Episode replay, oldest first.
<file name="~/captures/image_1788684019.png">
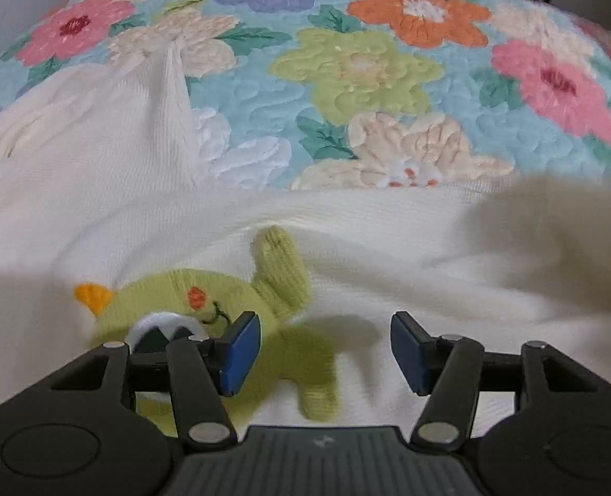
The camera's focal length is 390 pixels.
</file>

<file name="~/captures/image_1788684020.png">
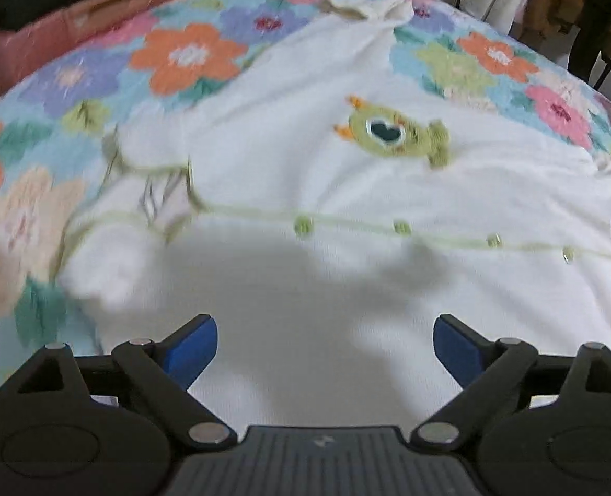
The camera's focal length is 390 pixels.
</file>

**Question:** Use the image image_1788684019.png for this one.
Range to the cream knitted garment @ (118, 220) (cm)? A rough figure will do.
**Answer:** 22 centimetres

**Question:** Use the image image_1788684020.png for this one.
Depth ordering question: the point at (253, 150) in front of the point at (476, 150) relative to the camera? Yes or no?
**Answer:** Yes

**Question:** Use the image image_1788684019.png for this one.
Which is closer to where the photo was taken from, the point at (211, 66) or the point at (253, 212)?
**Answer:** The point at (253, 212)

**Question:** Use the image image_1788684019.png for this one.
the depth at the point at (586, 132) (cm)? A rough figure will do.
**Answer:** 28 centimetres

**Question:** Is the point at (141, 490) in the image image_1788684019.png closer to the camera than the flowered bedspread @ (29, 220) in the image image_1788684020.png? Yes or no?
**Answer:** Yes

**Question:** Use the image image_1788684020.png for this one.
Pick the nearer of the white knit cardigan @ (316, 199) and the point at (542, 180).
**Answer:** The white knit cardigan @ (316, 199)

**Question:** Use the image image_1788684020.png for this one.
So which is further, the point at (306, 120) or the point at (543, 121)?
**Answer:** The point at (543, 121)

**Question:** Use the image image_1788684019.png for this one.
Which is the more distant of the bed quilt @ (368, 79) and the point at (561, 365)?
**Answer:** The bed quilt @ (368, 79)

